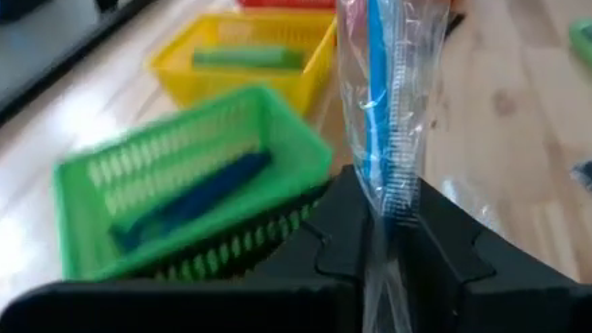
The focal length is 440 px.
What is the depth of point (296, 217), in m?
0.273
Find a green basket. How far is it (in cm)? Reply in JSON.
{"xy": [117, 178], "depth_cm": 34.9}
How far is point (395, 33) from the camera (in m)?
0.094
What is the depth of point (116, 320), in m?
0.035
